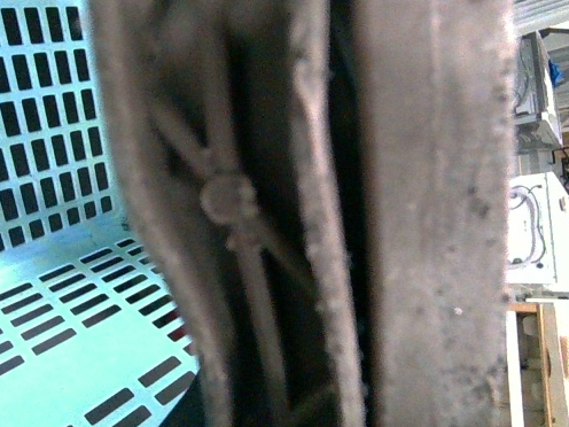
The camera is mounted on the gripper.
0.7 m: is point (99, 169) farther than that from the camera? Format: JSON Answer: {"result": false}
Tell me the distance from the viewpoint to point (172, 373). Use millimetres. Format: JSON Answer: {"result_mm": 238}
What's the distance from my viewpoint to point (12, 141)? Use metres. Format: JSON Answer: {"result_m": 0.266}
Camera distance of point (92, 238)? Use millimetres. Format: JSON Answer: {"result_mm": 323}
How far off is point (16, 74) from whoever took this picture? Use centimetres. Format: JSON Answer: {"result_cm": 25.7}
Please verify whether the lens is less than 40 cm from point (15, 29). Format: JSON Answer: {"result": true}
